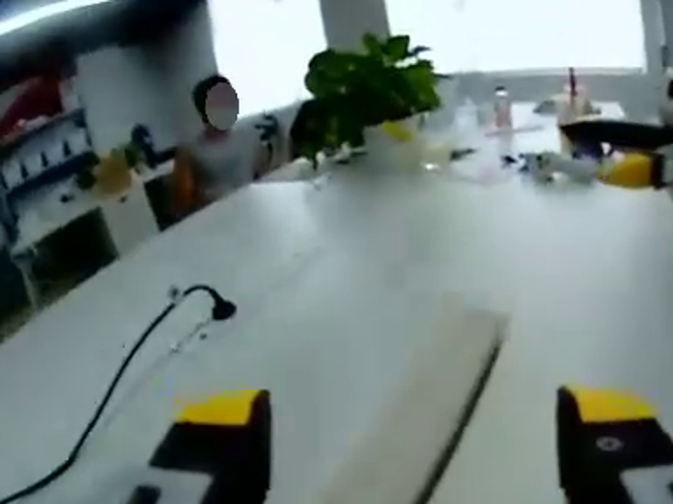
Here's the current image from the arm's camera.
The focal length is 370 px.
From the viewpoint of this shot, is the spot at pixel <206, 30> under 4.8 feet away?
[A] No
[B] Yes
[A]
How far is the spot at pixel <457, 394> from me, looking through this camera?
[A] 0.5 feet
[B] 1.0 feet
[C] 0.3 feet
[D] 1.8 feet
[B]
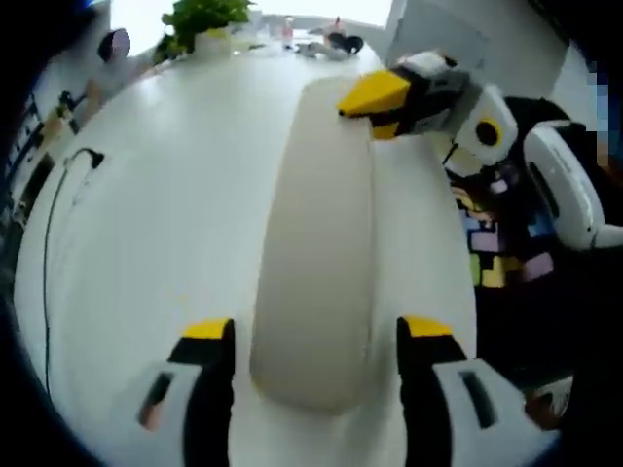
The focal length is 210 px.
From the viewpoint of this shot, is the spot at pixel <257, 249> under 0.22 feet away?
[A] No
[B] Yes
[A]
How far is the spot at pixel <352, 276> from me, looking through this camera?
0.3 feet
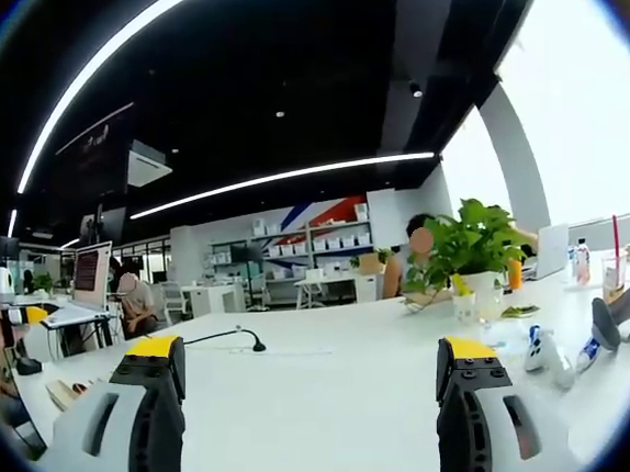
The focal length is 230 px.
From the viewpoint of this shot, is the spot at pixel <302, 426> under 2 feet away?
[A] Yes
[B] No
[A]
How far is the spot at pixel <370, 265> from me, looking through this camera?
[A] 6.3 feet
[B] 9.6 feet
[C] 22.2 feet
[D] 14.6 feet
[B]
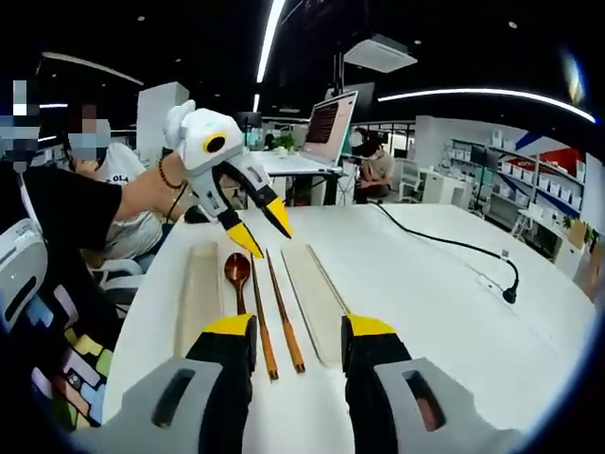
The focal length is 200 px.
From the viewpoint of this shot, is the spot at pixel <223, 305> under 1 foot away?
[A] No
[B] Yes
[B]
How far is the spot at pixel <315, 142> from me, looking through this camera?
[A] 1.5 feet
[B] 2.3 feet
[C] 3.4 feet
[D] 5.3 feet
[B]
